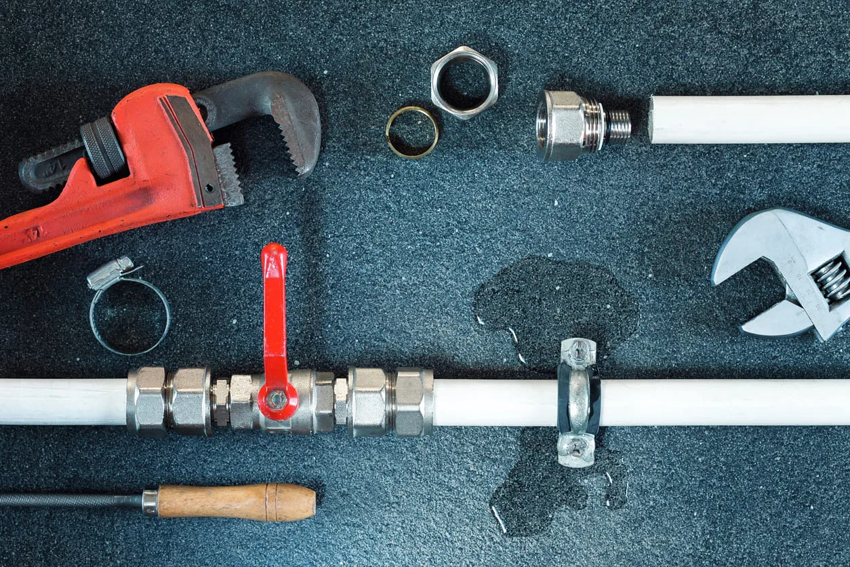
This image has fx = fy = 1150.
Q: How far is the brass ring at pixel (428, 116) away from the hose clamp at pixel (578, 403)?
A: About 16.6 centimeters
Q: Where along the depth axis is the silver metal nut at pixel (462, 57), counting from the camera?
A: About 59.4 centimeters
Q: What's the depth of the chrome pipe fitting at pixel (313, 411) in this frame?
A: About 57.1 centimeters
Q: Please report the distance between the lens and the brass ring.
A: About 59.8 centimeters
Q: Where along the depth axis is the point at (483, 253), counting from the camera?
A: About 60.0 centimeters
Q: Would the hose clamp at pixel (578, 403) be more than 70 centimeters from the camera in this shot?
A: No
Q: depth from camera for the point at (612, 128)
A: About 58.4 centimeters
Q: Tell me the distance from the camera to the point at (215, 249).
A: About 59.9 centimeters
